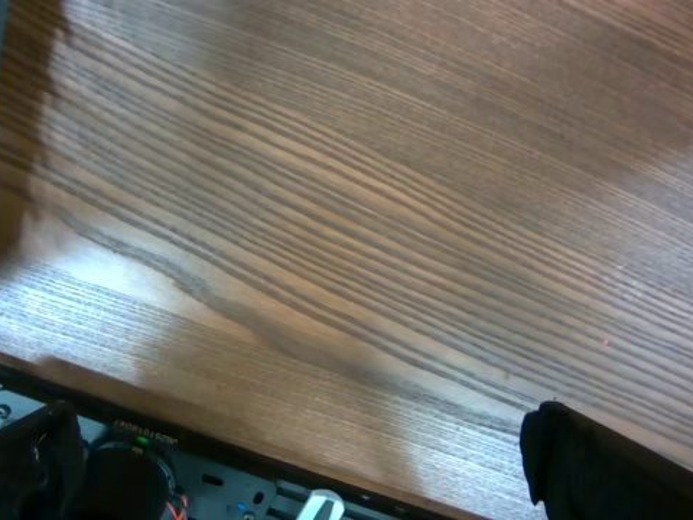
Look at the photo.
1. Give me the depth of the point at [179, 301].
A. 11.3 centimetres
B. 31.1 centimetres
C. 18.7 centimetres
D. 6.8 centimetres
B
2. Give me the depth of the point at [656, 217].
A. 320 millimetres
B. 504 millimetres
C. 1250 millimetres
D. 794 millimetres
A
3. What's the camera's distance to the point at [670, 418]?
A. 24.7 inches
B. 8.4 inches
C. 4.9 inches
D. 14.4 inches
D
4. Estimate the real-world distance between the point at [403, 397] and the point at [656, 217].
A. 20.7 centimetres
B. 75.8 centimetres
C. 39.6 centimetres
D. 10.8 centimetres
A
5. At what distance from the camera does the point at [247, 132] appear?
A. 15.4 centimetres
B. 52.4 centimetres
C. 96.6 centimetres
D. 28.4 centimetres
D
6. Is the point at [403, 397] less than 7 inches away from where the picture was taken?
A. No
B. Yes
A
